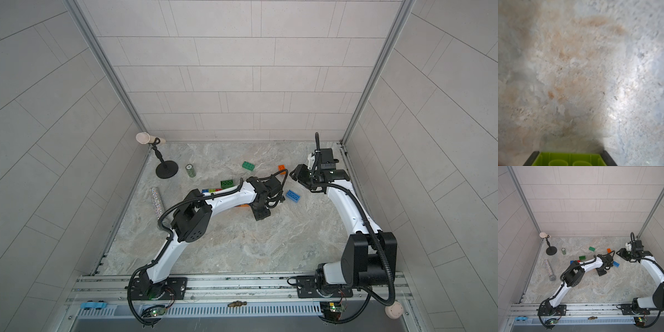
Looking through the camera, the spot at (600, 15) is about 6.2 cm away.
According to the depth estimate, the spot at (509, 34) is 6.4 cm from the camera.
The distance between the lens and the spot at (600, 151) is 9.0 cm.
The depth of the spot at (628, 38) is 6.6 cm.
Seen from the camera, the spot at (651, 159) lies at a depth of 9.3 cm.
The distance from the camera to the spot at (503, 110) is 7.8 cm.
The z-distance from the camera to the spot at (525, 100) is 7.6 cm.
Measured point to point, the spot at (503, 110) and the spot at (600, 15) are 8.4 cm apart.
